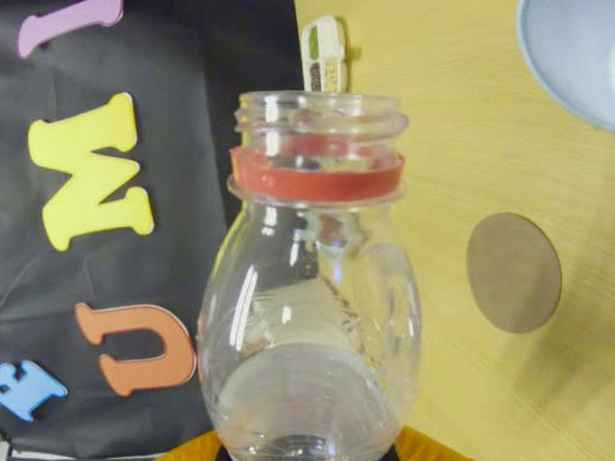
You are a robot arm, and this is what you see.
- the point at <540, 160> depth (from camera): 18.6 cm.
- the point at <368, 189> distance from lens: 7.2 cm.
- the point at <84, 324> distance to camera: 70.5 cm.
- depth at the point at <321, 398>: 7.7 cm.
- the point at <363, 267> ↔ the point at <84, 324> distance: 87.8 cm.
- the point at <594, 288> distance from viewpoint: 15.6 cm.
- true distance the point at <368, 189> to the point at <594, 288>: 18.9 cm.
- the point at <363, 267> camera range: 7.6 cm.
